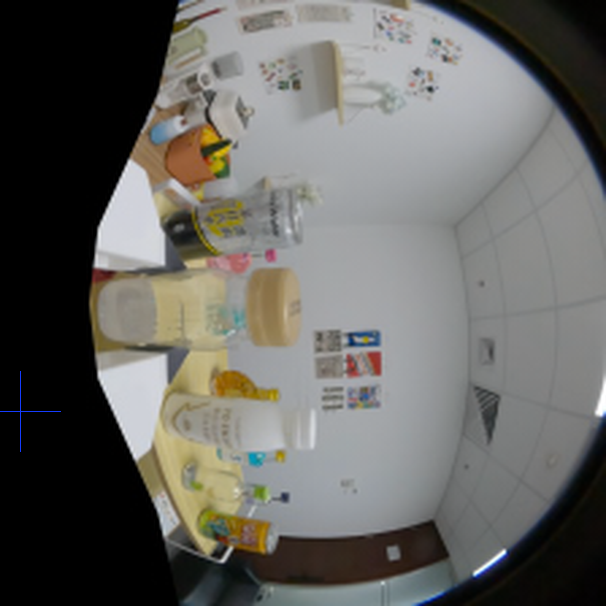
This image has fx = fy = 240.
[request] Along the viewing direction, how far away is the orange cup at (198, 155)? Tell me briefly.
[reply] 56 cm, roughly.
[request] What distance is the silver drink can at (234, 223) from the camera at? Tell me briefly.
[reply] Around 19 cm.
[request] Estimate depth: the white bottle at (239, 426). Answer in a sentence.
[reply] It's about 17 cm away.
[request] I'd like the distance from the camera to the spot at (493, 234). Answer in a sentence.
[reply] I'd estimate 132 cm.
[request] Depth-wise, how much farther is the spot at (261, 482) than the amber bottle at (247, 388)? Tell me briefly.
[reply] by 160 cm
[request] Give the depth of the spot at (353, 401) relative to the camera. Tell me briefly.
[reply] Close to 190 cm.
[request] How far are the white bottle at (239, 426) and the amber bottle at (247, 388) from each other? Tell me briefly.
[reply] Roughly 12 cm in a straight line.
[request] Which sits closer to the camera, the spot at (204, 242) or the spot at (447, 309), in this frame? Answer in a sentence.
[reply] That would be the spot at (204, 242).
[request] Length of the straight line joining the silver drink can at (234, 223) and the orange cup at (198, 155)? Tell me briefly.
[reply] roughly 59 cm
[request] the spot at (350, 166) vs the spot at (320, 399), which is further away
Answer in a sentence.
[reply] I think the spot at (320, 399).
